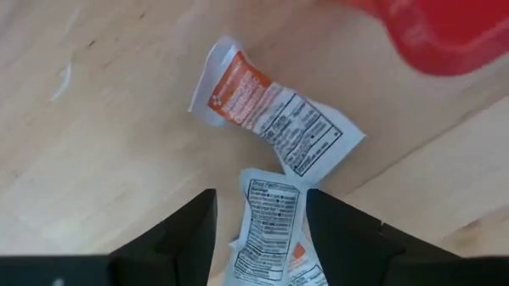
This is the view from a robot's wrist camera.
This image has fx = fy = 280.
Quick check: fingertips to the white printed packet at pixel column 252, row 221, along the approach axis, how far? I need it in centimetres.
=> 0.5
